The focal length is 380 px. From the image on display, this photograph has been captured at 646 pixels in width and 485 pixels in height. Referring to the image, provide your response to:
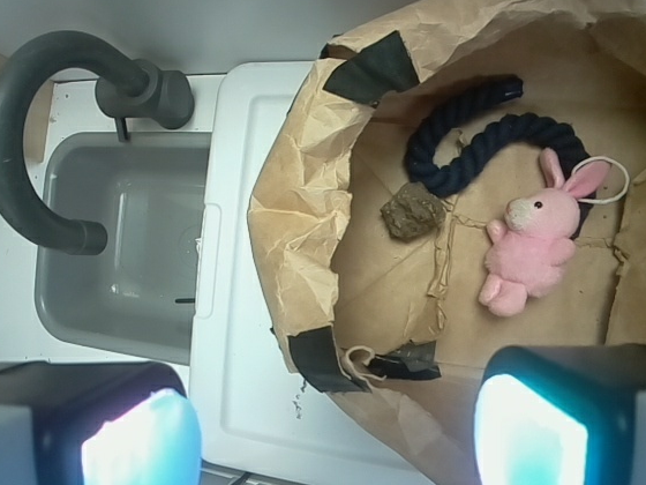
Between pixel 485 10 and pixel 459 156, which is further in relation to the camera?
pixel 459 156

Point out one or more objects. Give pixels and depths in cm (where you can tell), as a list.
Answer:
- shallow basin [140, 246]: 36.9 cm
- dark curved faucet [17, 120]: 17.9 cm
- small rough dark brown-grey rock [412, 211]: 22.4 cm
- white moulded countertop [238, 373]: 26.7 cm
- dark navy twisted rope [474, 141]
- grey rectangular sink [115, 247]

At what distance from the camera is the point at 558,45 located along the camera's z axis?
199 millimetres

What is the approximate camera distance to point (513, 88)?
0.222 metres

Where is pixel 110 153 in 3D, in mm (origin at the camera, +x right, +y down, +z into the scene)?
(-191, -80, 333)

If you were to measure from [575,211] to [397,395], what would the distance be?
6.06 inches

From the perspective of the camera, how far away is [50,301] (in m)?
0.329

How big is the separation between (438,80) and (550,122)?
7.2 cm

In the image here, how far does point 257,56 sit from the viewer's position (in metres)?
0.272

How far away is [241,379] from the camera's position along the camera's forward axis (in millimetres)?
266

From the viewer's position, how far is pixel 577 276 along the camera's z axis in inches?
9.13

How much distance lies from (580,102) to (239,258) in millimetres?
243

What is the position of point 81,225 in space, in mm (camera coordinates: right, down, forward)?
(-151, -11, 230)

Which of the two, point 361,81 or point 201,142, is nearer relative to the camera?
point 361,81

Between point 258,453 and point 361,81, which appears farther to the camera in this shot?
point 258,453

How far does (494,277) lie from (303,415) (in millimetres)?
154

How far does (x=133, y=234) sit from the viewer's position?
37.1 cm

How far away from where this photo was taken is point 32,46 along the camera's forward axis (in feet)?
0.620
